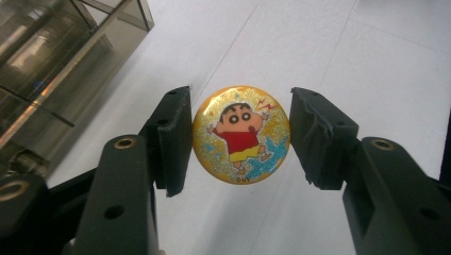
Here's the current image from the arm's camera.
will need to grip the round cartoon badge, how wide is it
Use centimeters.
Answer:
I'd estimate 3.9 centimetres.
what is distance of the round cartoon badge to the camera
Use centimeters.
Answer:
Approximately 9.3 centimetres.
